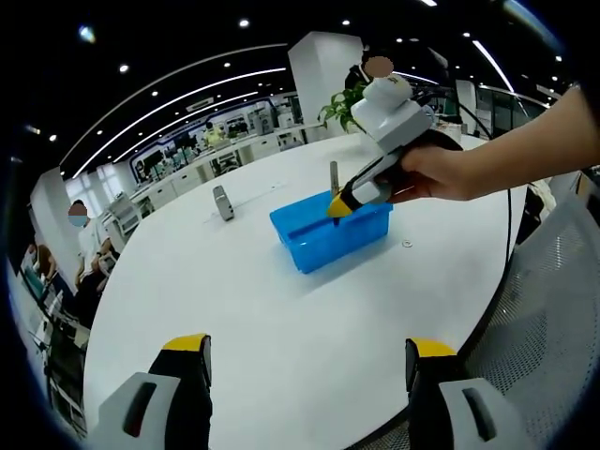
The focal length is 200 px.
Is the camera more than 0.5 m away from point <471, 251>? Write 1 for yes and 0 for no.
0
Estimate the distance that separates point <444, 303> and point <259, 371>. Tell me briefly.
Roughly 0.223 m in a straight line.
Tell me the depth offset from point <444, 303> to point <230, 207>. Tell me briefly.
by 0.272 m
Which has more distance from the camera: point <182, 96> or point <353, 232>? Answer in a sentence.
Point <182, 96> is further away.
